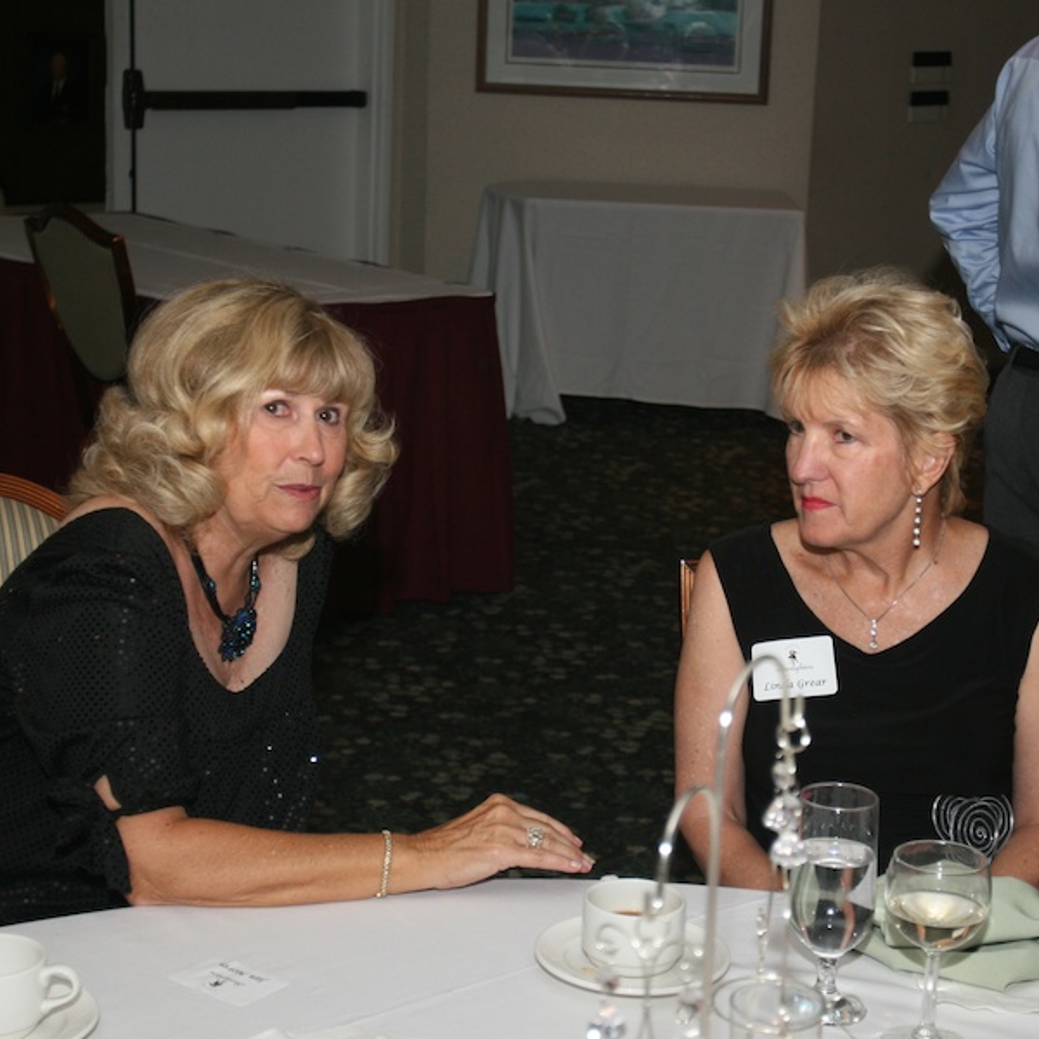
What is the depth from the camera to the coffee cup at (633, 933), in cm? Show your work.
Edges: (581, 927), (685, 927)
Physical span across the line of sight ≈ 8.7 cm
Span in pixels = 685 - 581 = 104 px
Focal length ≈ 1760 px
Depth = focal length · physical span / span in pixels = 1760 · 8.7 / 104 = 147.2 cm
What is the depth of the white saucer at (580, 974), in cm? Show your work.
Edges: (534, 952), (730, 964)
Physical span across the line of sight ≈ 16.9 cm
Span in pixels = √((730 - 534)² + (964 - 952)²) = 196 px
Depth = focal length · physical span / span in pixels = 1760 · 16.9 / 196 = 151.8 cm
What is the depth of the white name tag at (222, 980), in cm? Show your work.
Edges: (172, 977), (286, 984)
Physical span across the line of sight ≈ 9.5 cm
Span in pixels = √((286 - 172)² + (984 - 977)²) = 114 px
Depth = focal length · physical span / span in pixels = 1760 · 9.5 / 114 = 146.7 cm
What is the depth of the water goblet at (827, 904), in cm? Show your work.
Edges: (835, 782), (827, 1024)
Physical span across the line of sight ≈ 18.5 cm
Span in pixels = √((835 - 827)² + (1024 - 782)²) = 242 px
Depth = focal length · physical span / span in pixels = 1760 · 18.5 / 242 = 134.5 cm
